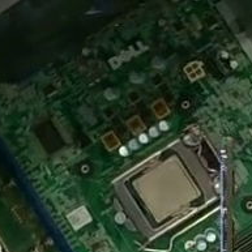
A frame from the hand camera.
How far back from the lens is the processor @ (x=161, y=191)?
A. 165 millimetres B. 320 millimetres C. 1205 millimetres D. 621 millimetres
B. 320 millimetres
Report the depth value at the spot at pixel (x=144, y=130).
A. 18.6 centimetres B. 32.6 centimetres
B. 32.6 centimetres
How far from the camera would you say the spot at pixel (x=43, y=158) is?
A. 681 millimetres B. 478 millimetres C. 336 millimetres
C. 336 millimetres
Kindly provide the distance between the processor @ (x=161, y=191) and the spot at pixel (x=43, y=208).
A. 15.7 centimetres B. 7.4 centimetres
B. 7.4 centimetres
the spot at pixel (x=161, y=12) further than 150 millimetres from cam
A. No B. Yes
B. Yes
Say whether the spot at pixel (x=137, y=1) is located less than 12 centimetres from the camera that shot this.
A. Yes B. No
B. No
